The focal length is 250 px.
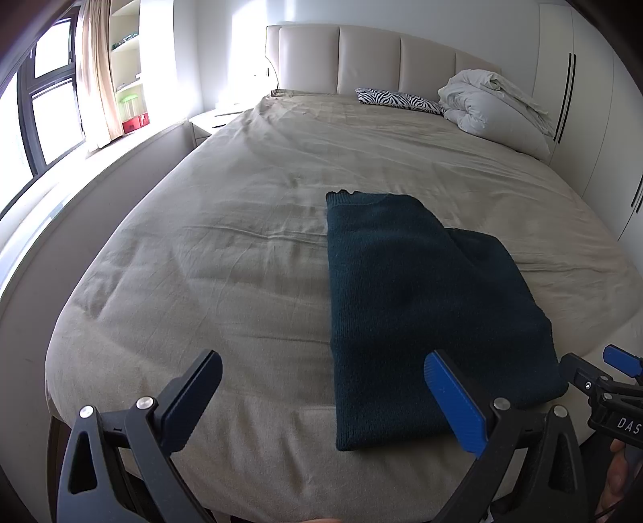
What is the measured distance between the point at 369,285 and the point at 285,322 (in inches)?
3.24

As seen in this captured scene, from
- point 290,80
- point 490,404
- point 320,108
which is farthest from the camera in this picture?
point 290,80

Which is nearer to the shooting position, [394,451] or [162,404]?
[162,404]

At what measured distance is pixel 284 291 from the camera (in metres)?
0.242

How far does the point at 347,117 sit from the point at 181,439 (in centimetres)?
112.9

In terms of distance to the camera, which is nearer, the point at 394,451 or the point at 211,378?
the point at 211,378

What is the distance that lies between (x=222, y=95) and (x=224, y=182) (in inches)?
73.71

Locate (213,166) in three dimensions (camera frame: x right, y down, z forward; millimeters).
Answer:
(-238, -242, 465)

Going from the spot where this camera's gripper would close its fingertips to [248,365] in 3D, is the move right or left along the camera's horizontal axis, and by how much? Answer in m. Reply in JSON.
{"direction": "left", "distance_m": 0.061}

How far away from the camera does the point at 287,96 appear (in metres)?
1.364

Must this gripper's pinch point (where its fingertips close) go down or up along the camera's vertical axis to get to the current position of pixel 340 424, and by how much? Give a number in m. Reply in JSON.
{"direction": "down", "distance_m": 0.062}

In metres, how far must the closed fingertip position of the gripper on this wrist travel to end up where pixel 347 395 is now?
0.051

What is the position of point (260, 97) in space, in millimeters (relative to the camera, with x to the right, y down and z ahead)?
(-487, -1425, 1535)

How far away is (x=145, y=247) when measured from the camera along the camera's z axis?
28.2 centimetres

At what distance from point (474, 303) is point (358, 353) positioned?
122 millimetres

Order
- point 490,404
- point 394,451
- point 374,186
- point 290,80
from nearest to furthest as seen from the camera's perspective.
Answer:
point 490,404
point 394,451
point 374,186
point 290,80

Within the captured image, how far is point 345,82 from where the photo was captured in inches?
53.49

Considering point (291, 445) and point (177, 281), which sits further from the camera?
point (177, 281)

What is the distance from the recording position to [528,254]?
12.24 inches

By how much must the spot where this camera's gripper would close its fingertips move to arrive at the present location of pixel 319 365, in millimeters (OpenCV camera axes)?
(-1, 38, 62)

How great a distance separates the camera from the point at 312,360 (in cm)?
19.5

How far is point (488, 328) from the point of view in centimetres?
17.8

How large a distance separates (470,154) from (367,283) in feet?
2.607

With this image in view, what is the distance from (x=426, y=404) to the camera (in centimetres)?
14.3

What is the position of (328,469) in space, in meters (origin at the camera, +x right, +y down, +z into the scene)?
(0.005, 0.137, 0.135)

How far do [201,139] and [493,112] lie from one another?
74.60 inches

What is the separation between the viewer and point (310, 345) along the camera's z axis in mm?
204
